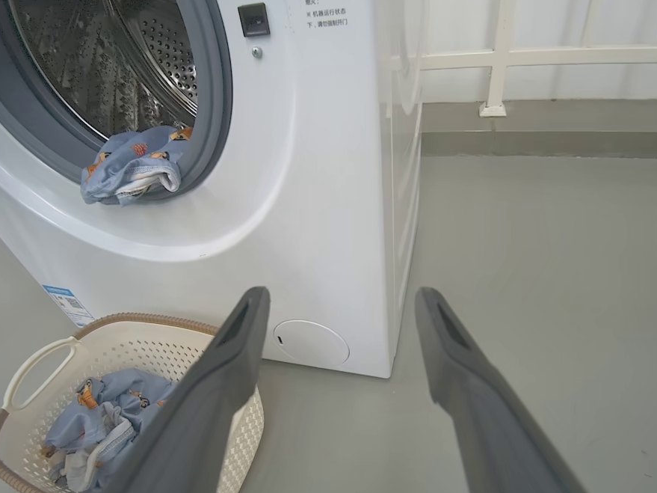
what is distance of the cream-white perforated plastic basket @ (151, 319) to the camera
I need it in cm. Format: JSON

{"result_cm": 49.8}

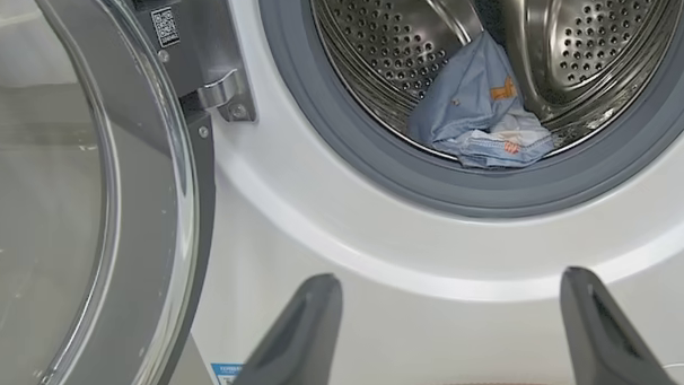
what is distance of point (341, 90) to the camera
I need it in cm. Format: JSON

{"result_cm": 45.3}

